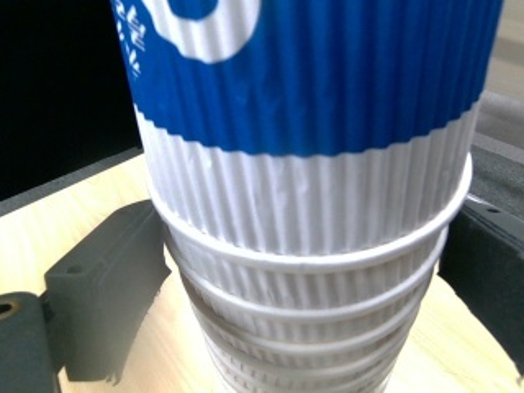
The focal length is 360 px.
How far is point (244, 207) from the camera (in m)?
0.053
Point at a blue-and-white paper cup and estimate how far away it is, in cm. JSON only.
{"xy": [305, 97], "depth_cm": 4.3}
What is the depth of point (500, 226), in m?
0.077
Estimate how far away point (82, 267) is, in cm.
6.3
